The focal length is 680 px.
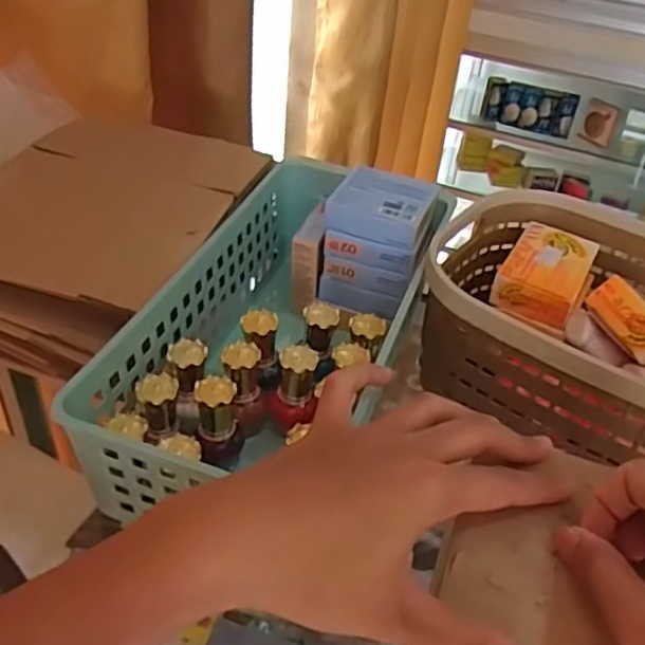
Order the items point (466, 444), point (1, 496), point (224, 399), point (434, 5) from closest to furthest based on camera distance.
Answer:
point (466, 444), point (224, 399), point (1, 496), point (434, 5)

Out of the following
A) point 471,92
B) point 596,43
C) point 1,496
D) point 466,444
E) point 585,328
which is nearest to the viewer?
point 466,444

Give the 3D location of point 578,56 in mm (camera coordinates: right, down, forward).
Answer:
(602, -625, 1588)

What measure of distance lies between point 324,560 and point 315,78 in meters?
0.911

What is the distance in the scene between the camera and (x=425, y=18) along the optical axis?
45.27 inches

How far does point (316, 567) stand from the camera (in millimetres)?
228

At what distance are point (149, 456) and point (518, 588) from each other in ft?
0.568

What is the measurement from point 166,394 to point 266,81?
3.335ft

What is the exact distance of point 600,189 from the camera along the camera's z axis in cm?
169.5

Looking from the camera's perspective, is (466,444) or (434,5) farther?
(434,5)

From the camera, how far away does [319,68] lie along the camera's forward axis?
1011 mm

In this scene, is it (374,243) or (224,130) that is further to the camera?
(224,130)

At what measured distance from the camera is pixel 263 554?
0.226 metres

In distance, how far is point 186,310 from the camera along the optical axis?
40.7cm

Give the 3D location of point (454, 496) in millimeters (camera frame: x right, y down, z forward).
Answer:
(50, 66, 256)

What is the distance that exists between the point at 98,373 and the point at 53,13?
1.283 ft

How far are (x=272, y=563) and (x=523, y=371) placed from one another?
0.206 meters

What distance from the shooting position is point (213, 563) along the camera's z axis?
22.2 centimetres

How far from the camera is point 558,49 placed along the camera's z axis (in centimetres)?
159.6

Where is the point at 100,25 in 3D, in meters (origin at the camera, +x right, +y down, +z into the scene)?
(-0.194, -0.259, 0.590)

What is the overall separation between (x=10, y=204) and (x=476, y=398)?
34.8cm

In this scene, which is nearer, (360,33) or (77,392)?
(77,392)

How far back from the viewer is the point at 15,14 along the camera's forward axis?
1.893ft
